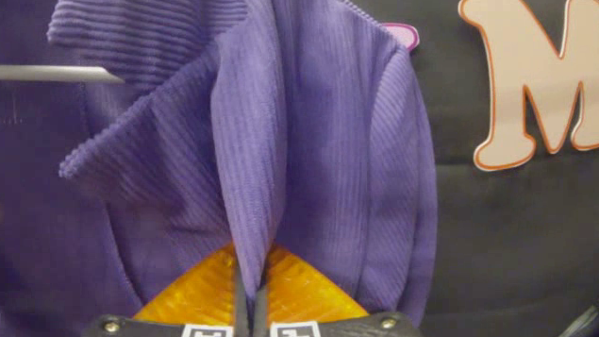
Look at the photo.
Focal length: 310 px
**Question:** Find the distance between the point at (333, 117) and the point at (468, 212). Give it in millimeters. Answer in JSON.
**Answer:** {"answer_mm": 395}

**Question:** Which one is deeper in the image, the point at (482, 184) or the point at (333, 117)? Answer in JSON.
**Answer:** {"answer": "point at (482, 184)"}

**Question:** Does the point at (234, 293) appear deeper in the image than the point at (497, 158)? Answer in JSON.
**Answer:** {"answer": false}

